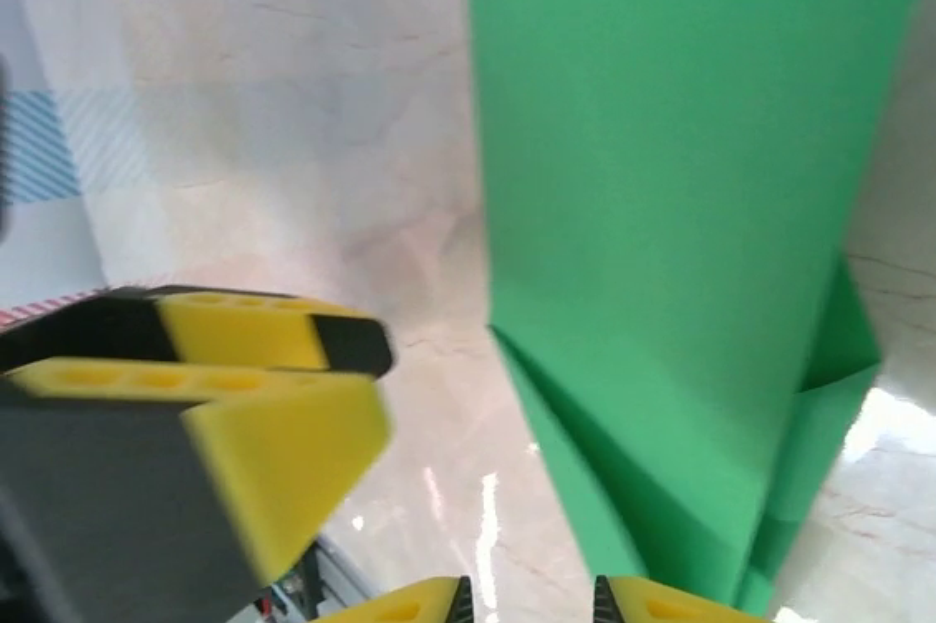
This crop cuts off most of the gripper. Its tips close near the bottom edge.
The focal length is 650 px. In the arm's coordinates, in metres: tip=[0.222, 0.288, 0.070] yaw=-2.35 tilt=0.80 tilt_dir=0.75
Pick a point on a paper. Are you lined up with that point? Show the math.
Paper: at (680, 212)
Spot straight below the gripper: (743, 452)
Offset right in the picture: about -0.020 m
Offset up in the picture: about 0.045 m
Picture right, in the arm's axes = (cos(yaw), sin(yaw)) = (cos(-2.35), sin(-2.35)) = (-0.703, -0.711)
Picture up, in the arm's axes = (-sin(yaw), cos(yaw)) = (0.711, -0.703)
Move = offset right * picture right + offset up * picture up = -0.020 * (-0.703, -0.711) + 0.045 * (0.711, -0.703) = (0.046, -0.017) m
Target = tip + move = (0.222, 0.288) + (0.046, -0.017) = (0.268, 0.271) m
Distance to move = sqrt(0.046^2 + (-0.017)^2) = 0.049 m
Lined up (within 0.02 m)? 0.049 >= 0.02, so no
